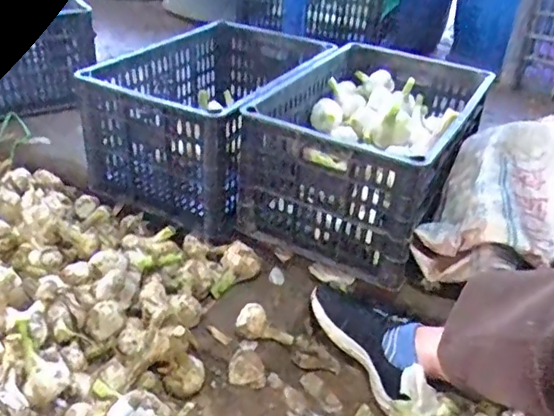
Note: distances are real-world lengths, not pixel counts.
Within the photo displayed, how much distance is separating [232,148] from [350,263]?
0.27 meters

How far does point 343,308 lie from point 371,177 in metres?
0.21

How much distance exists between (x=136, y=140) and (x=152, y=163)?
0.154ft

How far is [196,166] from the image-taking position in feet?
3.00

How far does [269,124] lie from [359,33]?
1051mm

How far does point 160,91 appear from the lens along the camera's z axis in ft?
3.77

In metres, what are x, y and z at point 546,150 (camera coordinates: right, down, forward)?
(0.437, -0.093, 0.910)

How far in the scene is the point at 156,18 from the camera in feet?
7.49

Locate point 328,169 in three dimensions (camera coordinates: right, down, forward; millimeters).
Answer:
(77, -58, 836)

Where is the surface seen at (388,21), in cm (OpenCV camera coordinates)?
(35.0, -58.6, 176.2)

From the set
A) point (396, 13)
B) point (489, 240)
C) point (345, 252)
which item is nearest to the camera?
point (489, 240)

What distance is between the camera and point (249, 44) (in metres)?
1.27

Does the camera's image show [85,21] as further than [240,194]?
Yes

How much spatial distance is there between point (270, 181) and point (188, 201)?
159 millimetres

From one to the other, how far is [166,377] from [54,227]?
1.022 ft

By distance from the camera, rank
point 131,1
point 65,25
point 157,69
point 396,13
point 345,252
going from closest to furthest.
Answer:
1. point 345,252
2. point 157,69
3. point 65,25
4. point 396,13
5. point 131,1

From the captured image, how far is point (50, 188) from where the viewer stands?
111.0 centimetres

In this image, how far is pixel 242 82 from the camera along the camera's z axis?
1339mm

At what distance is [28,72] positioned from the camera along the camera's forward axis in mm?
1308

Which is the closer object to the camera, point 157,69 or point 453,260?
point 453,260

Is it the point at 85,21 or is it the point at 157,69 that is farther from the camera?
the point at 85,21

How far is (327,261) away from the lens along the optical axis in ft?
3.05

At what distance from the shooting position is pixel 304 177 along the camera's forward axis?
868 mm
